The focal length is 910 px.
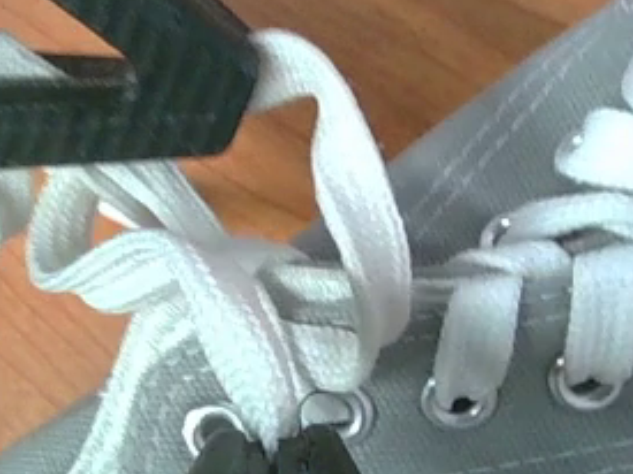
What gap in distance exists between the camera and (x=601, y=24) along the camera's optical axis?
13.8 centimetres

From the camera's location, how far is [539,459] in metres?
0.12

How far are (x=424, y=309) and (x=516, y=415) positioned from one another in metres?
0.02

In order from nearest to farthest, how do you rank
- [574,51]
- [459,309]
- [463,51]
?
[459,309] → [574,51] → [463,51]

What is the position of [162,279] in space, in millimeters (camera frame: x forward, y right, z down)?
(116, -20, 5)

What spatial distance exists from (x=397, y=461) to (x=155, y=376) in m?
0.03

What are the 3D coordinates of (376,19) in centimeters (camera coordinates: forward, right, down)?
(19.4, 1.3, -4.7)

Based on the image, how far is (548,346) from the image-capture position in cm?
11.5

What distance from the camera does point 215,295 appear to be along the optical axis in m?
0.11

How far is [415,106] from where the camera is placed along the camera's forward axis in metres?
0.19

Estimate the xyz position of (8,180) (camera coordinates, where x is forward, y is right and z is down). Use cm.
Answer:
(12.2, -4.3, -0.8)

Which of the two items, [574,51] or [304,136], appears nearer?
[574,51]

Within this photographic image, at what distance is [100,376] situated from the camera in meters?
0.19

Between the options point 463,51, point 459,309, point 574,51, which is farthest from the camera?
point 463,51

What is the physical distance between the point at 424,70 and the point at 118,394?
0.10 meters

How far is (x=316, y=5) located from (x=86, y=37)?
0.199ft

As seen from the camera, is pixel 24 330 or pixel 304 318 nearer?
pixel 304 318

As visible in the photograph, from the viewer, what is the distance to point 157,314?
0.12 metres

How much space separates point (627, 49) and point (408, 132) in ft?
0.20

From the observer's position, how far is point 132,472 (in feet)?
0.38

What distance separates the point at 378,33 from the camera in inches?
7.60

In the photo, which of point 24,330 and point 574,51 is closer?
point 574,51

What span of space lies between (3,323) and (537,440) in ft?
0.44
